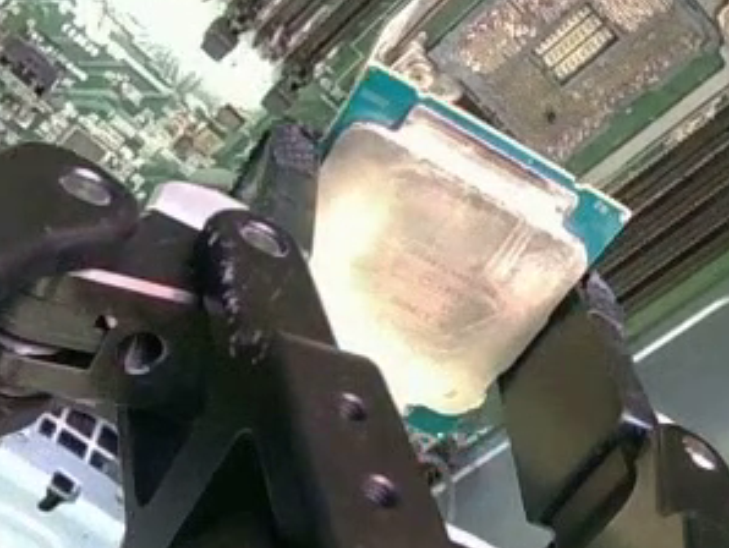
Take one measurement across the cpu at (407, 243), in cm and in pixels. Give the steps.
Physical size ≈ 4.1 cm
Opposite edges: (319, 187), (542, 328)
Size in the image = √((542 - 319)² + (328 - 187)²) = 264 px
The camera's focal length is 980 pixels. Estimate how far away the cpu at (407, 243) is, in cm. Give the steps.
Distance = focal length × physical size / size in the image = 980 × 4.1 / 264 = 15.2 cm
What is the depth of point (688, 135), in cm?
27.0
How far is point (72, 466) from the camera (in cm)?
24.9
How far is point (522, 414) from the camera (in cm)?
14.5
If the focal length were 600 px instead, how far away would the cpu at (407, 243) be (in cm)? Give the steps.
Distance = focal length × physical size / size in the image = 600 × 4.1 / 264 = 9.3 cm
